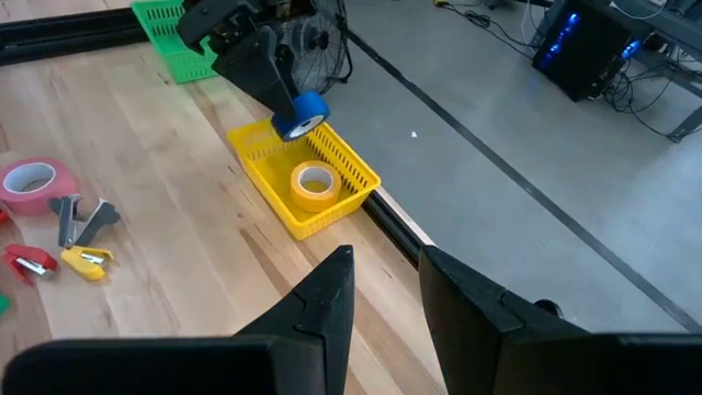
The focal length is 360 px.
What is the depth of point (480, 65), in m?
2.506
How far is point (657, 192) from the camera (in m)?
1.980
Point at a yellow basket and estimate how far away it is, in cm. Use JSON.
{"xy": [269, 157], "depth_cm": 45.1}
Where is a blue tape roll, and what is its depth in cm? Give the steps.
Location: (310, 105)
Opposite edges: (277, 131), (323, 100)
Apparent span = sqrt((323 - 277)**2 + (131 - 100)**2) = 55 px
Real span ~ 5.2 cm
Distance = focal length * real span / apparent span = 360 * 5.2 / 55 = 34.0 cm
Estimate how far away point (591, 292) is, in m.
1.485
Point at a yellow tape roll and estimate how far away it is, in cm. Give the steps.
Location: (315, 179)
Opposite edges: (291, 187), (340, 187)
Apparent span = 340 - 291 = 49 px
Real span ~ 5.7 cm
Distance = focal length * real span / apparent span = 360 * 5.7 / 49 = 41.9 cm
